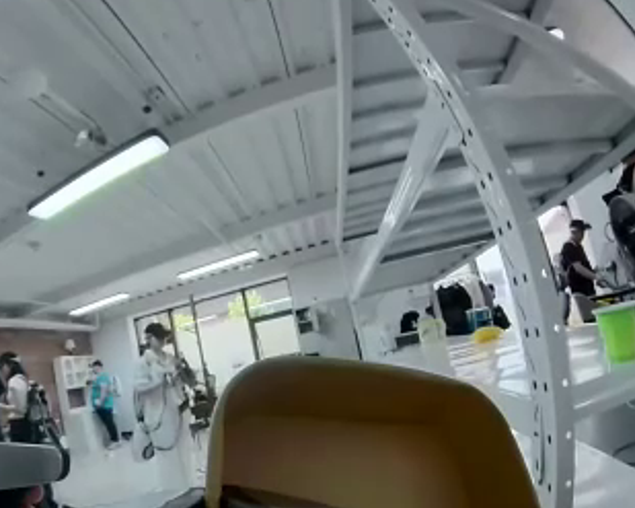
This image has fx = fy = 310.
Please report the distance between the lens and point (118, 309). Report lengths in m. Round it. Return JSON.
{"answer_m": 3.93}
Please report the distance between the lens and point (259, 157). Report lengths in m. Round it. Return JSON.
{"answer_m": 2.84}
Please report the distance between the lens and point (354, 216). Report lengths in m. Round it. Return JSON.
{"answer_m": 1.99}
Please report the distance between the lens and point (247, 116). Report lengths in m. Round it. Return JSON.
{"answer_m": 2.07}
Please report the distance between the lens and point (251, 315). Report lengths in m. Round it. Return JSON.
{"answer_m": 4.66}
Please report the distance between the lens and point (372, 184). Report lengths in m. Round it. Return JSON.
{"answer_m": 1.65}
